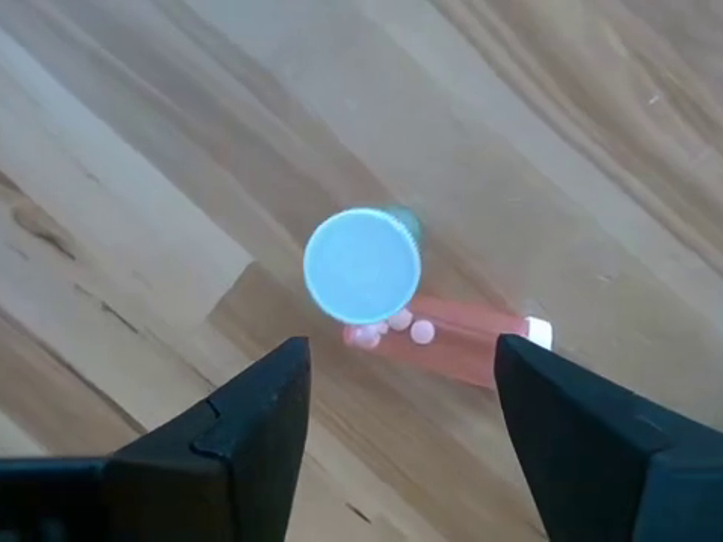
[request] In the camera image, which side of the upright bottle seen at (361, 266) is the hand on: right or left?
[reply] right
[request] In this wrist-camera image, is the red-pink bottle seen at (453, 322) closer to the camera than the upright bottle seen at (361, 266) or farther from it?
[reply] farther
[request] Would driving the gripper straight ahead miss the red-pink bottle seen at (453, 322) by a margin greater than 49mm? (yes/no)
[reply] no
